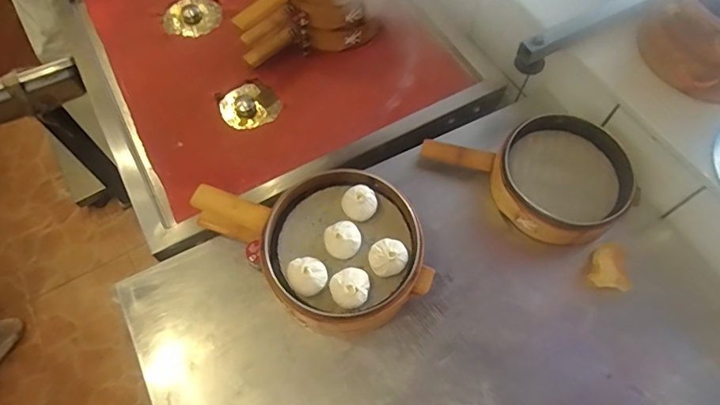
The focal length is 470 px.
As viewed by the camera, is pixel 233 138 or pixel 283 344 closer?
pixel 283 344

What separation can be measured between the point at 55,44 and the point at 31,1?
129mm

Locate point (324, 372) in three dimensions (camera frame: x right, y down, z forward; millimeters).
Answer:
(-43, 206, 564)

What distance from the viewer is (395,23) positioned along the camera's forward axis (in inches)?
30.78

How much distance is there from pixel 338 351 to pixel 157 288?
251 millimetres

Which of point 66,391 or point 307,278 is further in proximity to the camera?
point 66,391

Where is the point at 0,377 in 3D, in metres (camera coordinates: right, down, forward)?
(-0.989, 0.482, 1.279)

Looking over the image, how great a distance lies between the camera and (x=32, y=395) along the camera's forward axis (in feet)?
4.174

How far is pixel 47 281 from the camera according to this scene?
1410mm

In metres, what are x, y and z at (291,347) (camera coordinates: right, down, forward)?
(-0.085, 0.180, 0.578)

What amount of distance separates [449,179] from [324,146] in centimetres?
20.3

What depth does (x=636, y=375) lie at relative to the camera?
0.557m

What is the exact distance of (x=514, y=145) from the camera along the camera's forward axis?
2.210 ft

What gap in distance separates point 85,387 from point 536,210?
1.310 m

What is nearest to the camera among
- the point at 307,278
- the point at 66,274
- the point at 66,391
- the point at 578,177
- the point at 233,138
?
the point at 307,278

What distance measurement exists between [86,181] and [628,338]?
1.579 meters

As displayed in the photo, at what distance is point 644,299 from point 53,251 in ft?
5.145

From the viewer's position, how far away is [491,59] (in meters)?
0.761

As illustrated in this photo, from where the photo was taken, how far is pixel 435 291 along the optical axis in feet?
1.997

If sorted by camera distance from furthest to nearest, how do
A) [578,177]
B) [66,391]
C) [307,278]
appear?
[66,391], [578,177], [307,278]

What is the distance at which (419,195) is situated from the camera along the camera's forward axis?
0.689 m

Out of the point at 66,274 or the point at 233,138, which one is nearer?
the point at 233,138

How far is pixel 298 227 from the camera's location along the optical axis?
571mm
